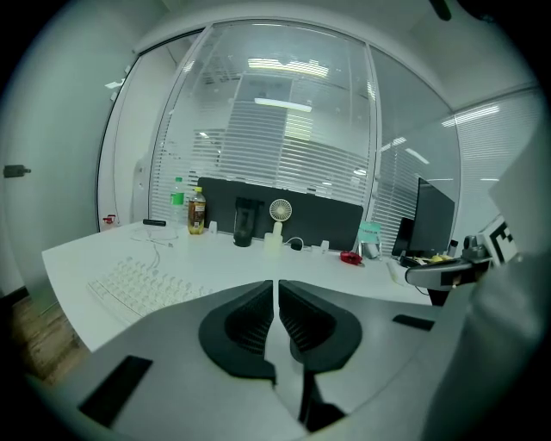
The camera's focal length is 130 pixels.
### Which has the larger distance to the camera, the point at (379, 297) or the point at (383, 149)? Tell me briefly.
The point at (383, 149) is further.

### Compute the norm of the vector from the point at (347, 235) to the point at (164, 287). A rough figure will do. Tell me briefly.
Straight line: 69 cm.

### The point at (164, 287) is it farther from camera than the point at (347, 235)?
nope

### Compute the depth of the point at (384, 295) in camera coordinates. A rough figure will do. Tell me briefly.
Estimated at 29 cm.

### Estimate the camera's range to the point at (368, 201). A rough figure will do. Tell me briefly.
59 cm.

